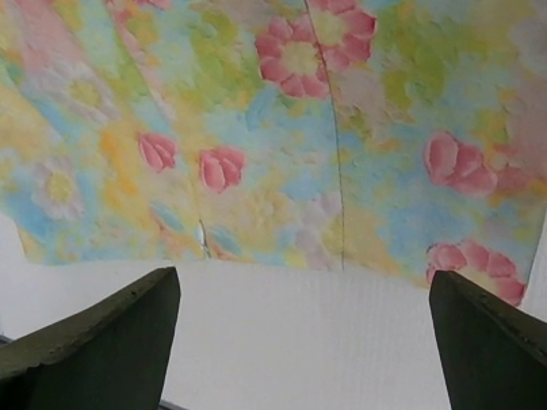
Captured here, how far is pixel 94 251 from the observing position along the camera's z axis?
386 millimetres

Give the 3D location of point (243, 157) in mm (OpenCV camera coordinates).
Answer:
(-17, -26, 290)

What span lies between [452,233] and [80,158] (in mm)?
232

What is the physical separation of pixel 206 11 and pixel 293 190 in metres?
0.096

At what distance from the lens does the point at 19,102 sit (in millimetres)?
343

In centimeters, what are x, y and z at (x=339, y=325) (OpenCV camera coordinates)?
(3.8, 7.0, 31.5)

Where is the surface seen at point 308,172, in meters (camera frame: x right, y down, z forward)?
(0.017, -0.018, 0.275)

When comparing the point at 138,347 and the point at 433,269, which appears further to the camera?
the point at 433,269

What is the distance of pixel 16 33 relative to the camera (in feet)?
1.014

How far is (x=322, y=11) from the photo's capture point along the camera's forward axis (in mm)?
226

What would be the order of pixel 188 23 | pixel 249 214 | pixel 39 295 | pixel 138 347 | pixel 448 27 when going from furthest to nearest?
1. pixel 39 295
2. pixel 249 214
3. pixel 188 23
4. pixel 448 27
5. pixel 138 347

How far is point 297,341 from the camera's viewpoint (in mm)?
334

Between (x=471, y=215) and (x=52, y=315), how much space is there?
0.360 metres

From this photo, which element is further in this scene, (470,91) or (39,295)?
(39,295)

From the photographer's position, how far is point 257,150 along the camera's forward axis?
28.4 cm

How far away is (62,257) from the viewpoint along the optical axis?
1.315 feet

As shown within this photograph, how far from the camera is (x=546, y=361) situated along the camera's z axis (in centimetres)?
8.3

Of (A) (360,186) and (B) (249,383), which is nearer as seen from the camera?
(A) (360,186)

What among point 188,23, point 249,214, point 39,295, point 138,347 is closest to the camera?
point 138,347

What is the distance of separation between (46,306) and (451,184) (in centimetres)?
36.0

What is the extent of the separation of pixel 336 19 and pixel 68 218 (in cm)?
24.2

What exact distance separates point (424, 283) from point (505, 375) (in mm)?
171

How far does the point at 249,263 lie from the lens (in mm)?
325
